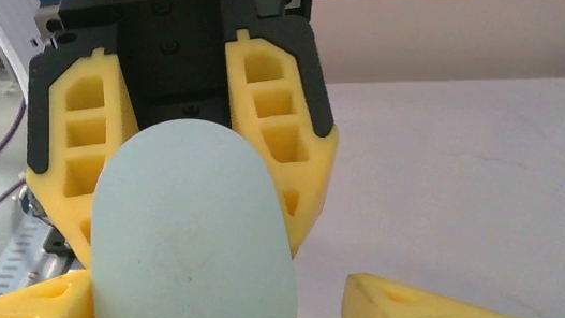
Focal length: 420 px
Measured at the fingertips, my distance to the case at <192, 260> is 1.8 cm.
